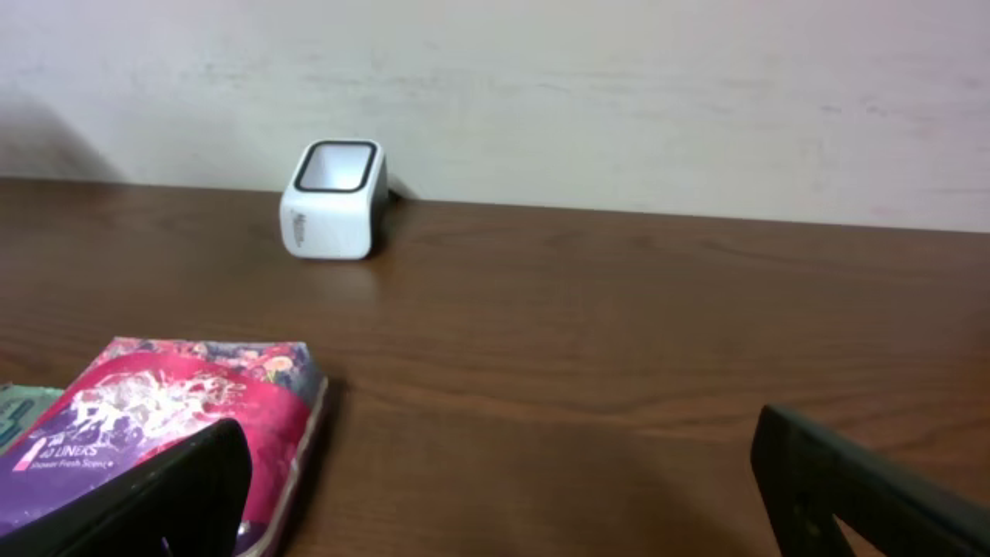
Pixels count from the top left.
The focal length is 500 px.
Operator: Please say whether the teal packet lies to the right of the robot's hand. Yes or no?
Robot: no
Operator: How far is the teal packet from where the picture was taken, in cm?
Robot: 28.1
